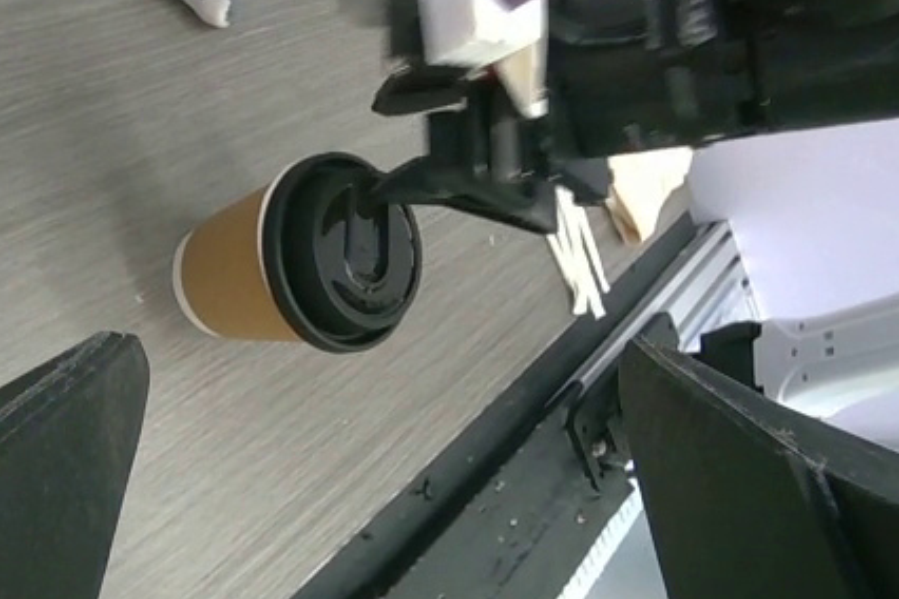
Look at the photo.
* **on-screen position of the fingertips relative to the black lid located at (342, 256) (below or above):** below
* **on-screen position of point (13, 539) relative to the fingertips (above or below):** below
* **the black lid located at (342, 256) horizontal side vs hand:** left
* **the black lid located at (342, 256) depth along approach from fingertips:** 138 millimetres
